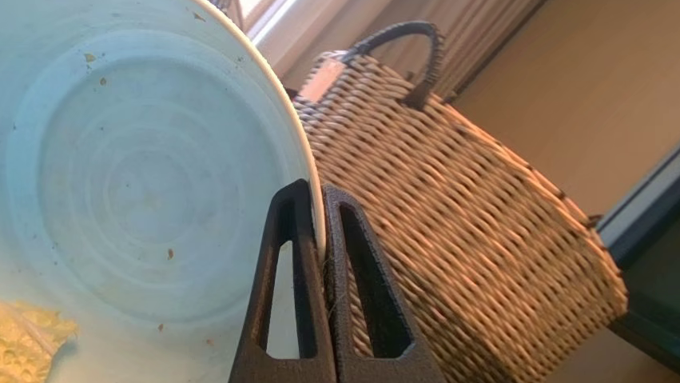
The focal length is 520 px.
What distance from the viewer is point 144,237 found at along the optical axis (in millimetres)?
173

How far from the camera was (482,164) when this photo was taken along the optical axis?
0.49 metres

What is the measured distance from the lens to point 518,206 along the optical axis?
48.1cm

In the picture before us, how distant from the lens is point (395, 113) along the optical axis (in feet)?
1.71

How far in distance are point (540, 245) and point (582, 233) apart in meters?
0.03

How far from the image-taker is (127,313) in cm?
17.4

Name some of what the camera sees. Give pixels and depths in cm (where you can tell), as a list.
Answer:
- woven basket [455, 231]: 48.8 cm
- dish [80, 191]

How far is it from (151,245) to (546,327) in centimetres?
41.6

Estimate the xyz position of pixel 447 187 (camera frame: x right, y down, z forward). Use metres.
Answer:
(0.097, -0.003, 0.492)

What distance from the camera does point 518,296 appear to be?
0.48m

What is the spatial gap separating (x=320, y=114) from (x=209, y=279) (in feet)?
1.34

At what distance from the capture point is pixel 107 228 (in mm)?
170

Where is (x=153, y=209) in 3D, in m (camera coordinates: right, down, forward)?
(-0.065, 0.006, 0.170)

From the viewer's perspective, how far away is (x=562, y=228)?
475 mm

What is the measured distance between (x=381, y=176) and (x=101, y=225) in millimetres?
367
